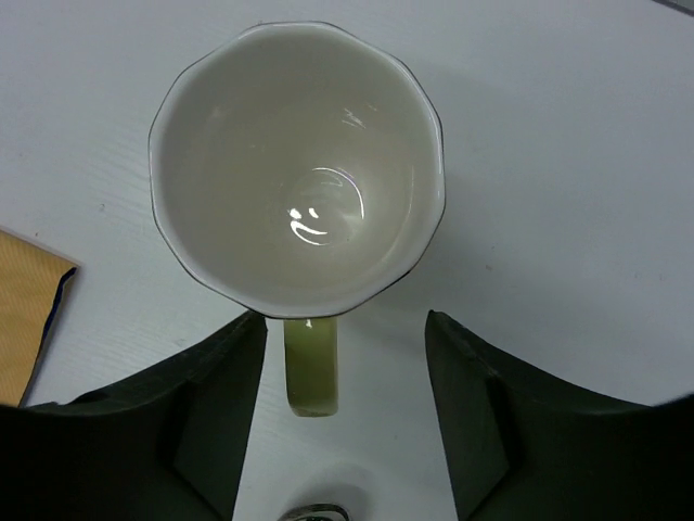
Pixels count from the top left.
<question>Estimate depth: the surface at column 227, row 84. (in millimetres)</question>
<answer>Depth: 122 millimetres.</answer>
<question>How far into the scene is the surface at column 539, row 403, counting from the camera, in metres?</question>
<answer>It's 0.066 metres away.</answer>
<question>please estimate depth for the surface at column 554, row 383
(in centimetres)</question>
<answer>Close to 8.1 centimetres.</answer>
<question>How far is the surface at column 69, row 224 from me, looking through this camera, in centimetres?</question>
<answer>23.0 centimetres or so.</answer>
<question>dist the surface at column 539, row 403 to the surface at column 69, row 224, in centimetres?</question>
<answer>Just about 24.7 centimetres.</answer>
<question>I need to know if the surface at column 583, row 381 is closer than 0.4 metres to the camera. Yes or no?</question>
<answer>yes</answer>
